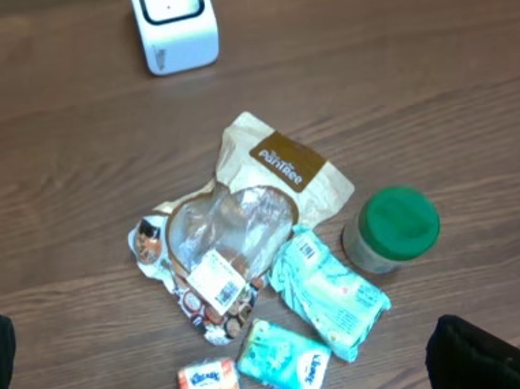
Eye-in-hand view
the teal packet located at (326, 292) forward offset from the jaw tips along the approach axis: 26.4 cm
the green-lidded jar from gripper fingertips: 33.5 cm
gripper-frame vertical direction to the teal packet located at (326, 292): down
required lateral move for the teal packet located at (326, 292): right
